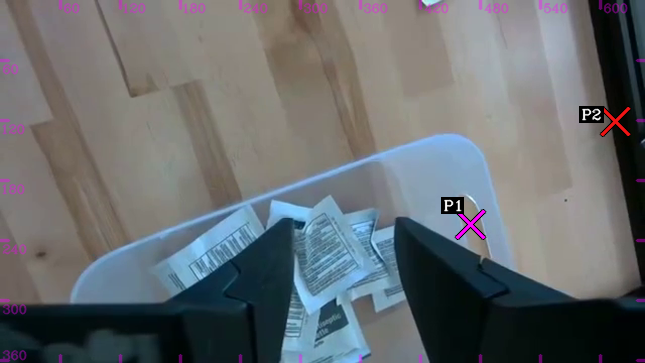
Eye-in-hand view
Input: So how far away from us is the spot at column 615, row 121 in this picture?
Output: About 0.281 metres
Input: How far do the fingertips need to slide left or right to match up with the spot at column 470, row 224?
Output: 0.107 metres right
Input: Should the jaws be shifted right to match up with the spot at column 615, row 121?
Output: Yes
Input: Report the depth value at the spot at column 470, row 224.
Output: About 0.256 metres
